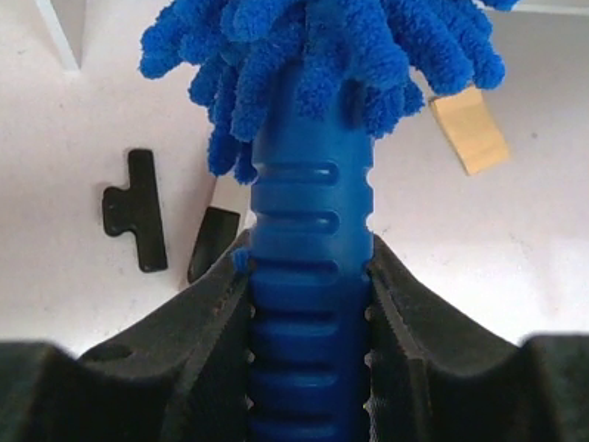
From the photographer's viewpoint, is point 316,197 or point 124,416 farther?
point 316,197

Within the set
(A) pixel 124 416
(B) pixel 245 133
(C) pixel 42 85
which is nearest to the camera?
(A) pixel 124 416

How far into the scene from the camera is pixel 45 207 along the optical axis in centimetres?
46.2

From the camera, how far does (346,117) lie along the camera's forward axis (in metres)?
0.11

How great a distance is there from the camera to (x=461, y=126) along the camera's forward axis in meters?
0.53

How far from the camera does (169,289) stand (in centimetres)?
46.0

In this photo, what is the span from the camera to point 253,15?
3.76 inches

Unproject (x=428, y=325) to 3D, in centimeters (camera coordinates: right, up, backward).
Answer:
(2.0, -1.6, -8.8)

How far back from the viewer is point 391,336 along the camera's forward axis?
8.8 cm

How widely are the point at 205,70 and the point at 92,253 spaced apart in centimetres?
36.7

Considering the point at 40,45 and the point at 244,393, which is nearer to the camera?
the point at 244,393

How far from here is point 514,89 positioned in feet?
1.81

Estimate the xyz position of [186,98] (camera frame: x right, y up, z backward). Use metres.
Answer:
(-0.094, 0.107, -0.503)

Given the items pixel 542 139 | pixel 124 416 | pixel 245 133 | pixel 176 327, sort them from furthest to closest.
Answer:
pixel 542 139 > pixel 245 133 > pixel 176 327 > pixel 124 416

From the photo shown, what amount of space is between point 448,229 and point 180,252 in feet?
0.75

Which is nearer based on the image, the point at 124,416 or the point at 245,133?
the point at 124,416

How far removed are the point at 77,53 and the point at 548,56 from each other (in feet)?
1.48

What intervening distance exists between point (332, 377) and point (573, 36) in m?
0.59

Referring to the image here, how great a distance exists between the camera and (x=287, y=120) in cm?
10.7

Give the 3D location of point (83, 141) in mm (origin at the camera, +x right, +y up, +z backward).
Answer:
(-174, 66, -480)

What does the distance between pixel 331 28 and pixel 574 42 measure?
578 millimetres

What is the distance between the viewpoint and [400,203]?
0.51m

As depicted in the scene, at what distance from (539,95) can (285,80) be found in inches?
20.46
